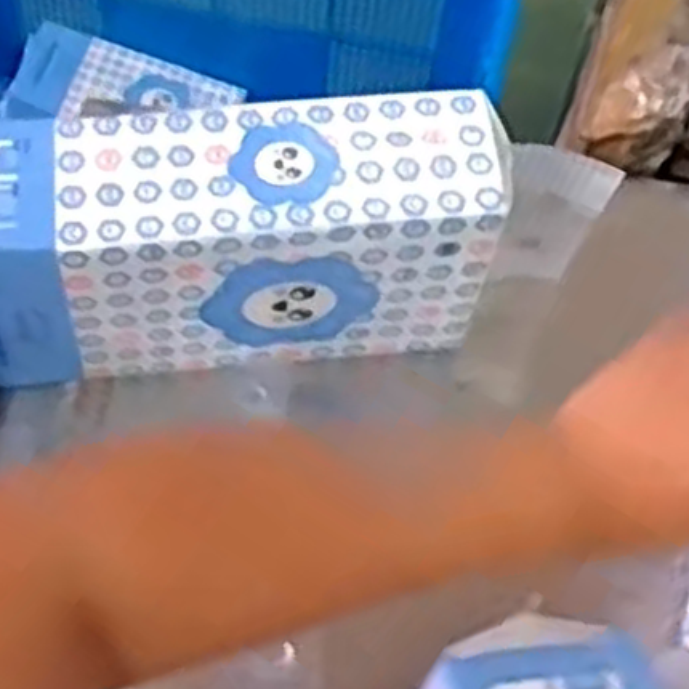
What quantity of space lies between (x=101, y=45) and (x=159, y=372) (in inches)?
56.45

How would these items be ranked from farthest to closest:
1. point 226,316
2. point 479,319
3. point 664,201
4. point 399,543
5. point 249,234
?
point 664,201 > point 479,319 > point 226,316 > point 249,234 > point 399,543

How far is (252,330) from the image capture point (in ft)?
2.381

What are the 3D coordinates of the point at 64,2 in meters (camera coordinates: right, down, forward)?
(-0.521, -0.641, 2.072)

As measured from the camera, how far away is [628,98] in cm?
89.3

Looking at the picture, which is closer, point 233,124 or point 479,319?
point 233,124

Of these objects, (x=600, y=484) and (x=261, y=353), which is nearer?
(x=600, y=484)

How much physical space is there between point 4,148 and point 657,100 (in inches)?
19.40

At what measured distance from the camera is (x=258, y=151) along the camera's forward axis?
65.1 cm

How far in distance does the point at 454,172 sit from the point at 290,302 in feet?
0.415

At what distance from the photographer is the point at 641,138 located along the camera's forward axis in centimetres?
88.7

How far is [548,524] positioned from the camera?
460 mm

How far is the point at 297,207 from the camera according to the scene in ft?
2.067

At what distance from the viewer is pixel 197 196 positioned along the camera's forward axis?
634 mm

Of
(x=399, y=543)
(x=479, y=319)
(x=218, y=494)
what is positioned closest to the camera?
(x=218, y=494)

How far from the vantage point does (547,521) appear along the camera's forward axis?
0.459 meters

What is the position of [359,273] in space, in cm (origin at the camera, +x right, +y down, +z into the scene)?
(0.8, -4.2, 67.5)

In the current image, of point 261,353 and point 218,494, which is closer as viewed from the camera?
point 218,494

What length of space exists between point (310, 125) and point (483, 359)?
243mm

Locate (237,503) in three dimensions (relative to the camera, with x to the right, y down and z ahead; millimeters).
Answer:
(-36, 53, 389)

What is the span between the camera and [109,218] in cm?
62.6

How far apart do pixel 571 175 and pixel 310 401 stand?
23.8 cm

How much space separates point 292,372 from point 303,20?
1.157 m
